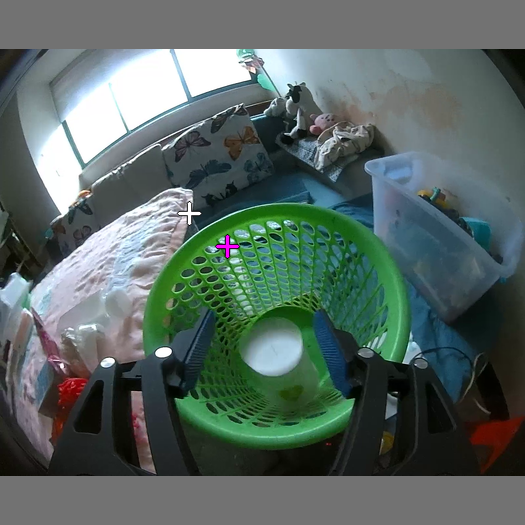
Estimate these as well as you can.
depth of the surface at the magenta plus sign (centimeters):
27.7
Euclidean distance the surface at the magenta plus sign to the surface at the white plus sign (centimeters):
18.6
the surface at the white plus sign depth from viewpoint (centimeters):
40.4
